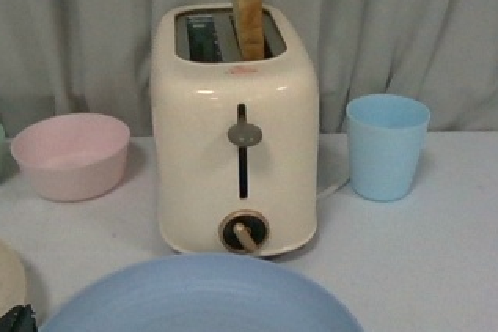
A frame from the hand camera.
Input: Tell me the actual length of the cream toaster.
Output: 7.5 inches
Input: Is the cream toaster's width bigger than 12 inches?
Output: no
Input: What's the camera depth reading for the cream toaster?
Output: 17.7 inches
